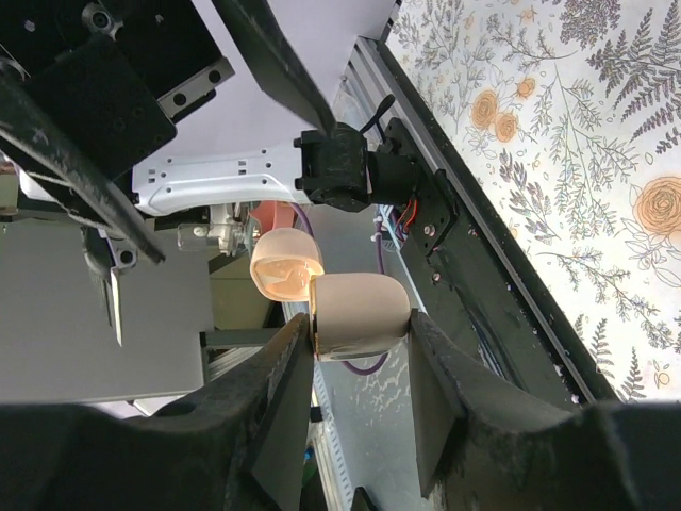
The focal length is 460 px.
which is nearer, pixel column 208, row 347 or pixel column 397, row 369
Reply in plain English.
Pixel column 397, row 369 is nearer.
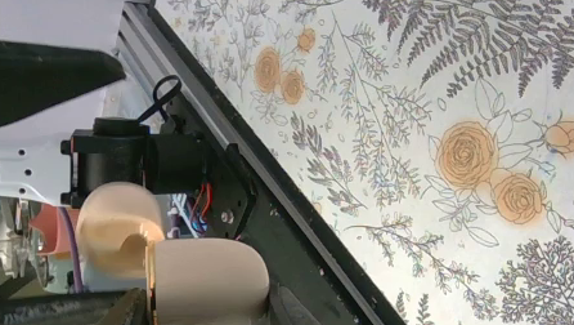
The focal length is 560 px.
which is nearer, pixel column 222, row 320 or pixel column 183, row 214
Reply in plain English.
Pixel column 222, row 320 is nearer.
